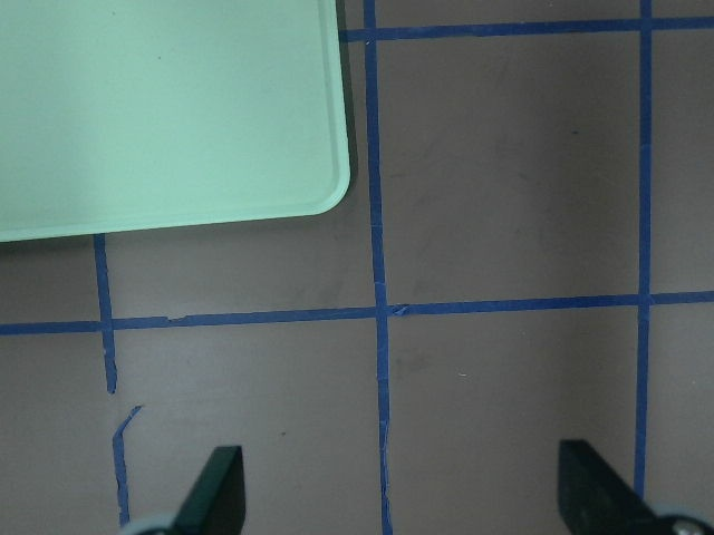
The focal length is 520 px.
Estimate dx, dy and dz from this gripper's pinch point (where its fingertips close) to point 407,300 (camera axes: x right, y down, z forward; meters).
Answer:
(0.031, -0.030, 0.298)

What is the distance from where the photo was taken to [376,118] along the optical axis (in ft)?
1.434

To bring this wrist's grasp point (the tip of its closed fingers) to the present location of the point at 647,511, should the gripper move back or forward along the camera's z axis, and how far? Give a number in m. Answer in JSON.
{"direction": "back", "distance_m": 0.048}

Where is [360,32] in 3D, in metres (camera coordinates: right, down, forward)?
(0.002, -0.196, 0.428)

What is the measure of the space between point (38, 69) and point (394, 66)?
0.963 ft

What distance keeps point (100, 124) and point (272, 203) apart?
15.6 centimetres

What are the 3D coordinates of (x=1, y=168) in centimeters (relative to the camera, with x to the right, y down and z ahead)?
(-30.1, -8.5, 43.5)

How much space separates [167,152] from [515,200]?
299 millimetres

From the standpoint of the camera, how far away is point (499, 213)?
450 mm

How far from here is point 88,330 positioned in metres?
0.456

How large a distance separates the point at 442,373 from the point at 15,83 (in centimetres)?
43.9

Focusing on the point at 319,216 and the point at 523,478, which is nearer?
the point at 319,216

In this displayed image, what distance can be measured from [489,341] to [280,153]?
24.7cm

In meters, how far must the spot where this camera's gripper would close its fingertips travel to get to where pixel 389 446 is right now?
0.334

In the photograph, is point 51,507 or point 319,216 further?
point 51,507

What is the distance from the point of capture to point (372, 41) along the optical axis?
0.429 meters

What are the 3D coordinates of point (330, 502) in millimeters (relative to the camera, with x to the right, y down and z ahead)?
(-26, 217, 483)

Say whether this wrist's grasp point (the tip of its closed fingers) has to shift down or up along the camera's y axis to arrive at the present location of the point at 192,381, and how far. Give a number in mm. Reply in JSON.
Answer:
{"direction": "down", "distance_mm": 43}

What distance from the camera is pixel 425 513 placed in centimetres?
48.6

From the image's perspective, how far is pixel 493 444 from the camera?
0.478 meters

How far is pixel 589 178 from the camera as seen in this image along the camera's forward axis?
447 millimetres

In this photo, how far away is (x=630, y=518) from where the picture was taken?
0.110 m

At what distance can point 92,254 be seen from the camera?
1.467ft

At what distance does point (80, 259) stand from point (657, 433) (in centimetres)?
54.3
